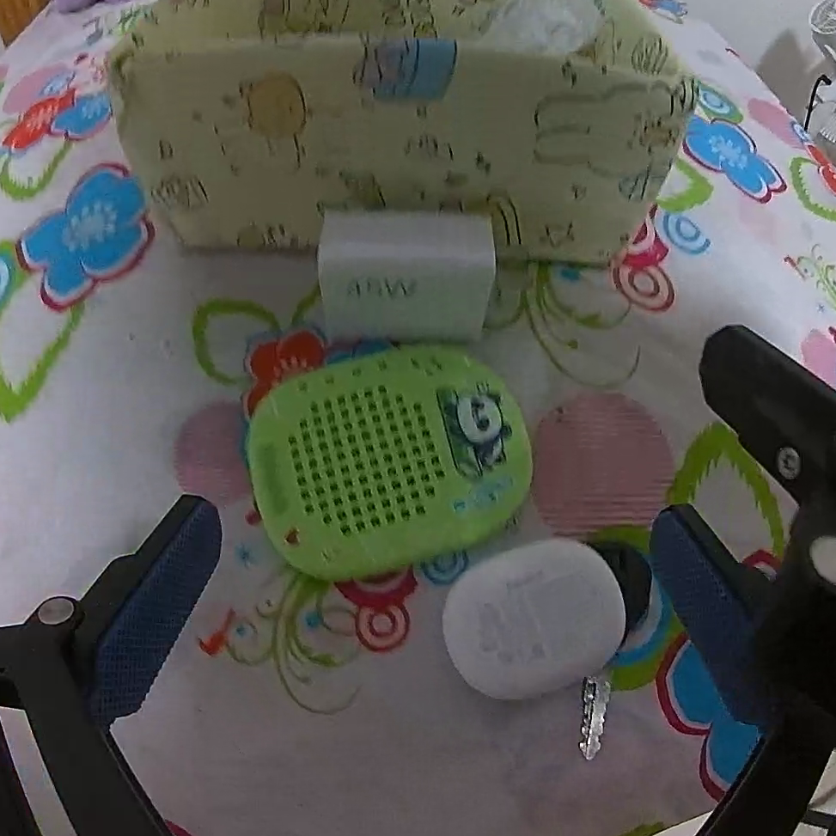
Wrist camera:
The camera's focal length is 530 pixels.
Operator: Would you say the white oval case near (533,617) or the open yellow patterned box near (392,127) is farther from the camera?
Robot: The open yellow patterned box, it's more distant.
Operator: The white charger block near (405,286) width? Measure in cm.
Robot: The white charger block near (405,286): about 5.6 cm.
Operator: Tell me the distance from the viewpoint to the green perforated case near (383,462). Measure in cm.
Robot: I'd estimate 16.6 cm.
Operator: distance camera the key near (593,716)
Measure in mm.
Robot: 135 mm or so.
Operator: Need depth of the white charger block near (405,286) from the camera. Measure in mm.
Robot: The depth is 168 mm.
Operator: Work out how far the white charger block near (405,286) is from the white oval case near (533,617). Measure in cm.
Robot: Around 10.8 cm, point to point.
